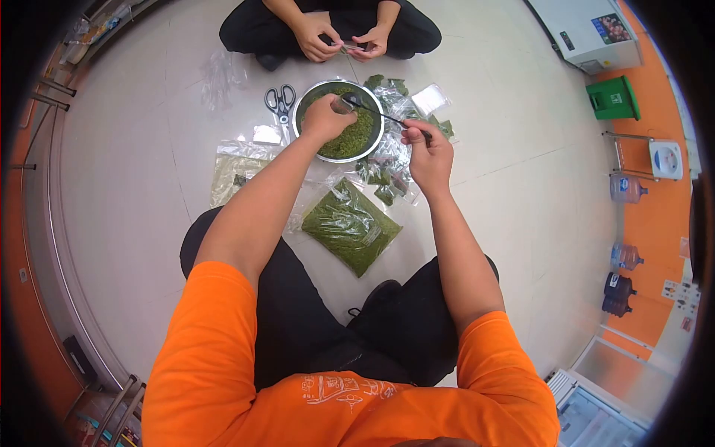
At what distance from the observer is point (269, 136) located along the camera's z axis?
55.2cm

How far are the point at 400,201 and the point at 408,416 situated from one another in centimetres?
55.8

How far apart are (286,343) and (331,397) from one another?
0.158m

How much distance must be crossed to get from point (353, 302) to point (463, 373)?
432 mm

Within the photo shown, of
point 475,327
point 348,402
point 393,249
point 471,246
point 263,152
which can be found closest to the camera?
point 348,402

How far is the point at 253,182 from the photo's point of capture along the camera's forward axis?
0.286 metres

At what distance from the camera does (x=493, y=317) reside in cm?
29.0

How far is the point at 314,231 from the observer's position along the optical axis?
0.586 meters

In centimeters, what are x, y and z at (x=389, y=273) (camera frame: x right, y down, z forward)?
(9.6, 12.5, 68.4)

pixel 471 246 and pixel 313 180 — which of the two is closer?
pixel 471 246

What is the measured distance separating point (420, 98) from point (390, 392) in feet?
2.477

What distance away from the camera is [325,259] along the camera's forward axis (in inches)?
25.14

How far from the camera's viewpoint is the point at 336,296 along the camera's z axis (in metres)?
0.651

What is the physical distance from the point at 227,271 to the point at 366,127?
0.505 metres

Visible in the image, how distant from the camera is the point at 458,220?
0.356 m

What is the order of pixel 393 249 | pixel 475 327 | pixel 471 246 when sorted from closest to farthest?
pixel 475 327 < pixel 471 246 < pixel 393 249

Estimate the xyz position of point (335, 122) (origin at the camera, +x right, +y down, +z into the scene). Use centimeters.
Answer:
(-4.0, -19.5, 38.0)

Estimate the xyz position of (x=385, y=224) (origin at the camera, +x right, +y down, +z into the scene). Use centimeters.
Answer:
(7.5, -1.8, 61.4)

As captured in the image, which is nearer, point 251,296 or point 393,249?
point 251,296

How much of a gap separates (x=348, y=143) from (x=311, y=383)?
0.534 meters

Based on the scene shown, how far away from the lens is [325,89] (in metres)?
0.535

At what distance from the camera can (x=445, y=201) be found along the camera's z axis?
0.354 metres
